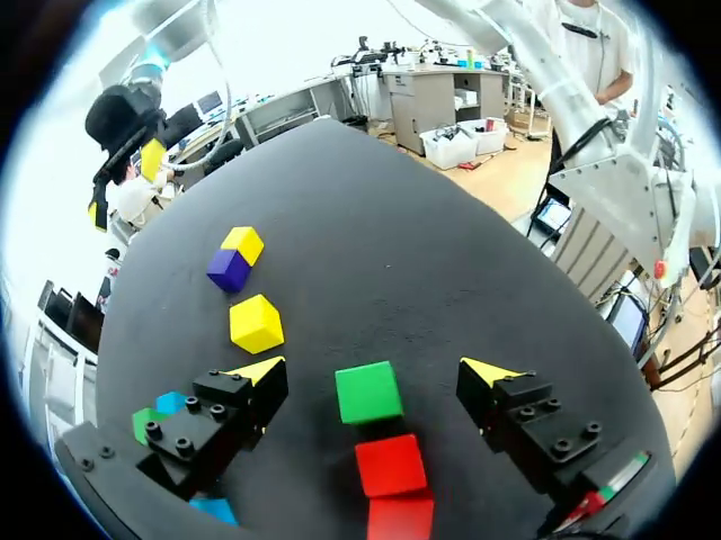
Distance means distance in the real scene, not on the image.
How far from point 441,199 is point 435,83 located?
180.7 centimetres

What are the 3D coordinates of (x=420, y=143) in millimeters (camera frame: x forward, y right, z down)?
(1677, 399, -1066)

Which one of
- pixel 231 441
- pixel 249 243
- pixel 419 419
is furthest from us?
pixel 249 243

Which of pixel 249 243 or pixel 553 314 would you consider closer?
pixel 553 314

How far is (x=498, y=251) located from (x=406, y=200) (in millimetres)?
112

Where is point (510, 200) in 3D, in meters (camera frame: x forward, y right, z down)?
(1.319, 0.922, -0.493)

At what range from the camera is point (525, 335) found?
140 millimetres

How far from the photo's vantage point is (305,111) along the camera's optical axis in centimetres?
204.4

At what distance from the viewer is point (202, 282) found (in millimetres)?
232

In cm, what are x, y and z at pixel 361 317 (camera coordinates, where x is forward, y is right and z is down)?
(17.4, -0.8, 3.2)

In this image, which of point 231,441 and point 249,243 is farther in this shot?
point 249,243

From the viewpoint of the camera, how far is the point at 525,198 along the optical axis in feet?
4.31

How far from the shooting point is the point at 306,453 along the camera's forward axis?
0.387 ft

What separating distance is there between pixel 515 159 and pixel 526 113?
1496 millimetres

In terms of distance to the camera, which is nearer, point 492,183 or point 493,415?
point 493,415

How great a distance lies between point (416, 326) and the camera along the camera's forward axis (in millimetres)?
163

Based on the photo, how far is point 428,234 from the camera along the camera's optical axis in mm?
212

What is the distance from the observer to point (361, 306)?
0.18 metres

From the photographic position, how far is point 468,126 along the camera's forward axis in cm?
162.6

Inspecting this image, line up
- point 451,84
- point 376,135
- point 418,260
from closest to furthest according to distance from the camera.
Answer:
1. point 418,260
2. point 451,84
3. point 376,135

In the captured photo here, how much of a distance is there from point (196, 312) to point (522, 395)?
28.3 centimetres

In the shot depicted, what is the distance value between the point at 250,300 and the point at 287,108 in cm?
277.1

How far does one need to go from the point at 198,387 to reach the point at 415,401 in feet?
0.39
